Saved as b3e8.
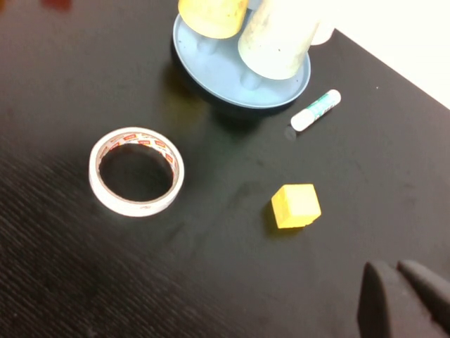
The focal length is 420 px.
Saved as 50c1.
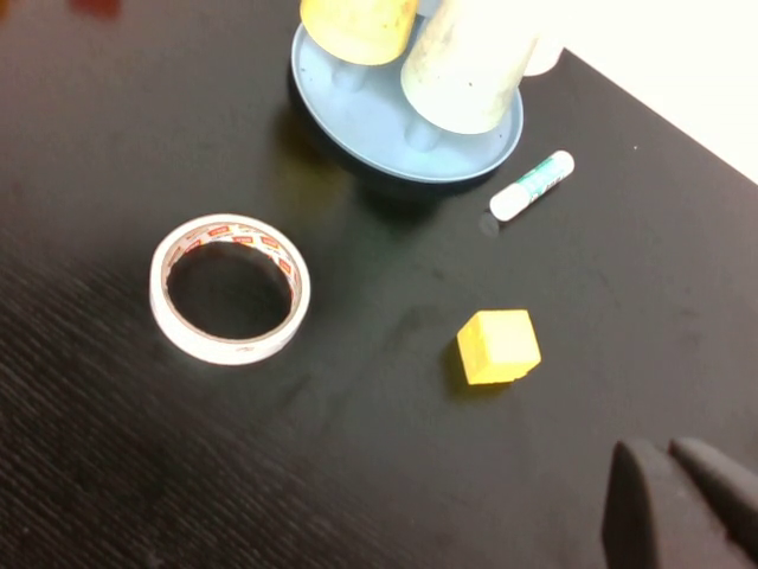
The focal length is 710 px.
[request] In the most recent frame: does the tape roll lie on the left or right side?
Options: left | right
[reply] left
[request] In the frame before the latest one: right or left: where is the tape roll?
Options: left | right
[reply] left
